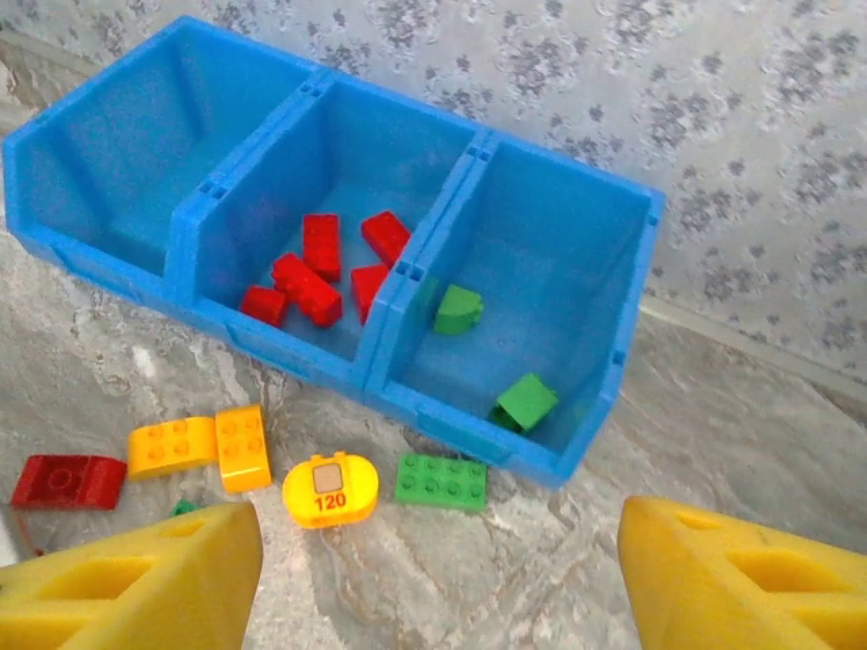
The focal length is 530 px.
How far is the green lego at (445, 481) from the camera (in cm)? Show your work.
True size ≈ 6.3 cm
Edges: (398, 477), (485, 486)
Apparent size = √((485 − 398)² + (486 − 477)²) = 87 px
Depth = focal length × true size / apparent size = 530 × 6.3 / 87 = 38.4 cm
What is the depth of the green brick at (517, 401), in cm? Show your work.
True size ≈ 3.3 cm
Edges: (506, 390), (537, 422)
Apparent size = √((537 − 506)² + (422 − 390)²) = 45 px
Depth = focal length × true size / apparent size = 530 × 3.3 / 45 = 38.9 cm
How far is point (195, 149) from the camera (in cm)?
54.1
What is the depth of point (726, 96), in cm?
37.3
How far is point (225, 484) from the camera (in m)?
0.363
